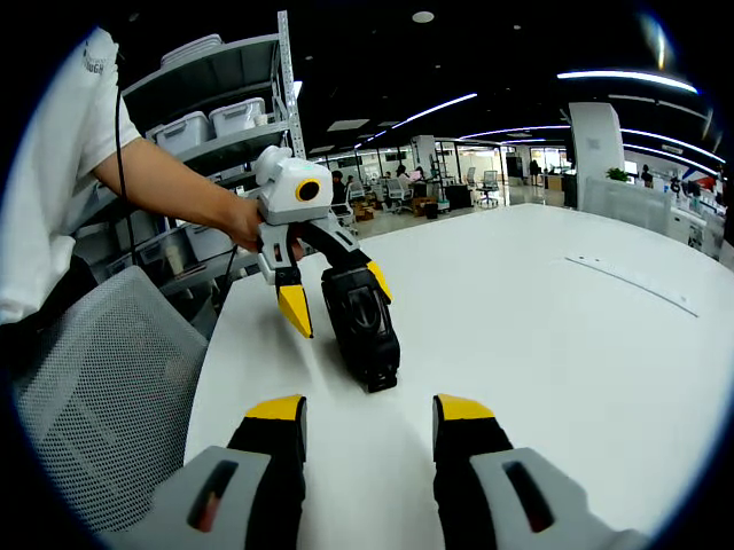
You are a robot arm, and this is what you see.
the tape measure located at <364, 322> distance from point <176, 259> - 1278 mm
farther from lens, point <259, 165> or point <332, 411> - point <259, 165>
depth of the tape measure located at <364, 322> - 178 mm
point <176, 259> camera distance - 956 mm
nearer to lens (point <341, 417> / point <240, 330>) - point <341, 417>
camera-nearest of point <356, 172> and point <302, 355> - point <302, 355>
point <341, 417>–point <332, 411> distance - 10 mm
